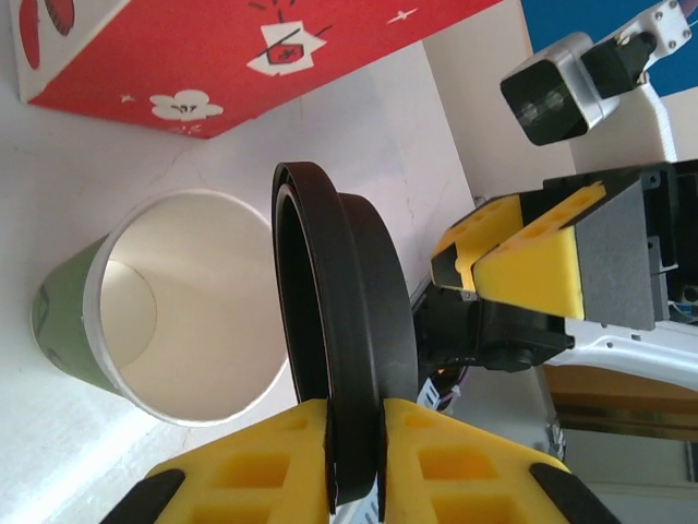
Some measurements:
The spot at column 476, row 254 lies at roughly 22 cm from the camera.
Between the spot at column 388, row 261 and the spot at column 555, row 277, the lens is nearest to the spot at column 388, row 261.
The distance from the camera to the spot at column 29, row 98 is 21 cm.
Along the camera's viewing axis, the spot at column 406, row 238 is 50 cm out.
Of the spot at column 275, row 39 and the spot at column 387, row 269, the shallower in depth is the spot at column 387, row 269.
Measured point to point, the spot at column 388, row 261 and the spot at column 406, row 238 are 41 cm apart.
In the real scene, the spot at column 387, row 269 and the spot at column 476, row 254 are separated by 14 cm, point to point.
